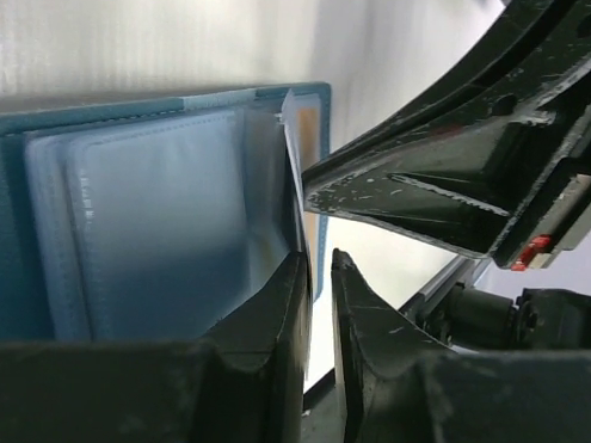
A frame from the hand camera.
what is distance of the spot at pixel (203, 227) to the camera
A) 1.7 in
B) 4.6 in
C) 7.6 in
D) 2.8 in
B) 4.6 in
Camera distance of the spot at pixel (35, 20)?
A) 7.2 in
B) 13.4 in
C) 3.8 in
C) 3.8 in
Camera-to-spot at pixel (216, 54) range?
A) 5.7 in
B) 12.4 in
A) 5.7 in
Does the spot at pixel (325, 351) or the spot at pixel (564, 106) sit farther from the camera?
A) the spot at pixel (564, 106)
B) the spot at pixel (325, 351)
B) the spot at pixel (325, 351)
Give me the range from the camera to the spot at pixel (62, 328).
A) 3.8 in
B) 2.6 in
A) 3.8 in
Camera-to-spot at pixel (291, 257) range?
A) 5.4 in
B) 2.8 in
A) 5.4 in
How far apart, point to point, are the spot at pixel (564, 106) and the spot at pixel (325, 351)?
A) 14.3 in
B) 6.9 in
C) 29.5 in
B) 6.9 in
